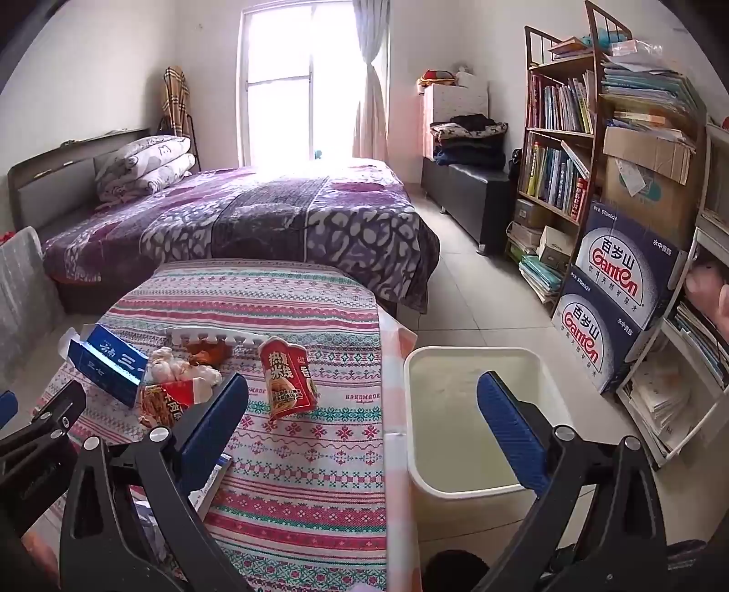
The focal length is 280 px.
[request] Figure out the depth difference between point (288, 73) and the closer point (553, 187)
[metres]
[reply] 1.11 meters
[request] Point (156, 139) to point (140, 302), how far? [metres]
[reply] 1.73 meters
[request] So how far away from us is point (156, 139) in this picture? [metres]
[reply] 1.33 meters
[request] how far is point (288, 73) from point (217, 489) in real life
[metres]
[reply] 3.01 meters
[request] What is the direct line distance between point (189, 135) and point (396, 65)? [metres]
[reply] 2.11 meters
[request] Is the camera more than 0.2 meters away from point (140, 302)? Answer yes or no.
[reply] Yes
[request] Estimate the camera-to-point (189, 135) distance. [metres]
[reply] 2.06 meters
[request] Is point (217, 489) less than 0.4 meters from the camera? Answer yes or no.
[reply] Yes
